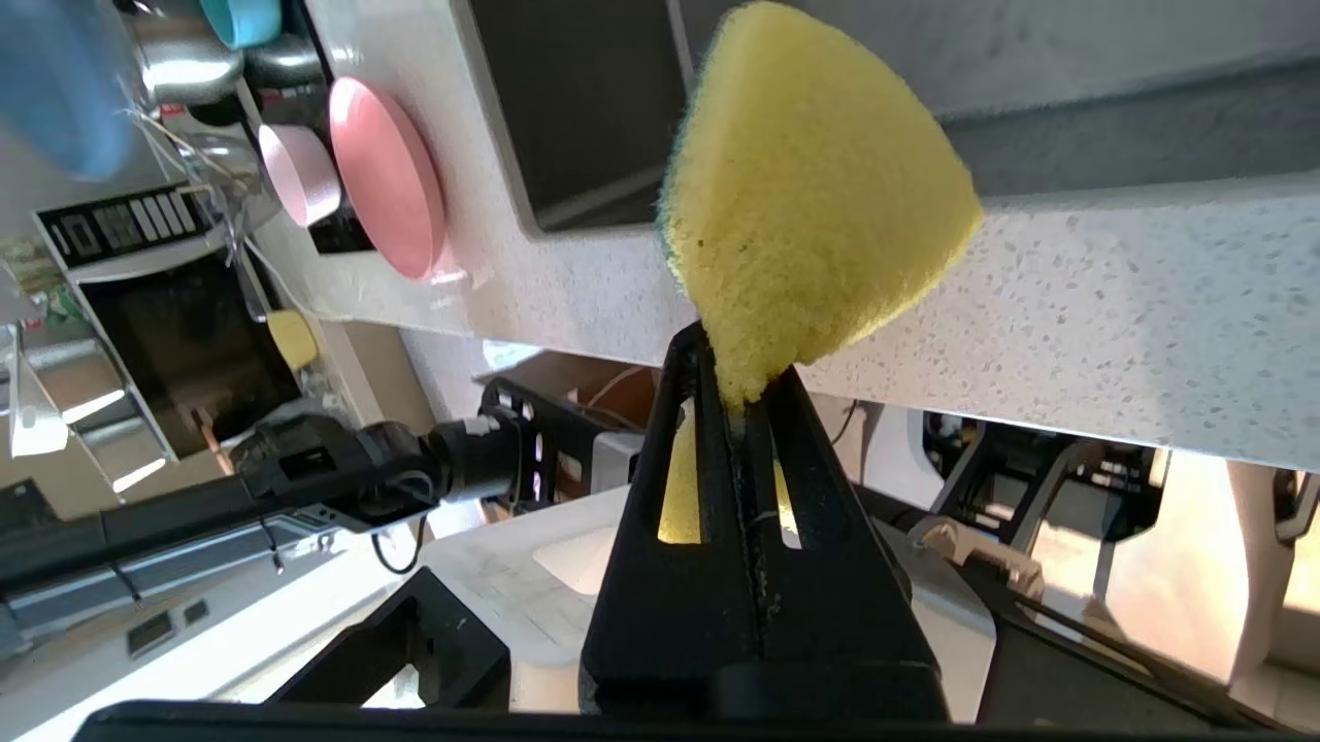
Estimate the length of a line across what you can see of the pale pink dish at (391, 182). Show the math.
Real span ≈ 19.7 cm
Edge pixels: (344, 77), (433, 273)
Apparent span = √((433 - 344)² + (273 - 77)²) = 215 px
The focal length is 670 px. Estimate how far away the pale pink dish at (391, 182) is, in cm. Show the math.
Depth = focal length · real span / apparent span = 670 · 19.7 / 215 = 61.4 cm
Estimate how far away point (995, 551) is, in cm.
67.4
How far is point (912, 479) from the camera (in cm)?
117.6
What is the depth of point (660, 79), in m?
0.64
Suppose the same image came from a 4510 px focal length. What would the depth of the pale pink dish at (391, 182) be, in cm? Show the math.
Depth = focal length · real span / apparent span = 4510 · 19.7 / 215 = 413.2 cm
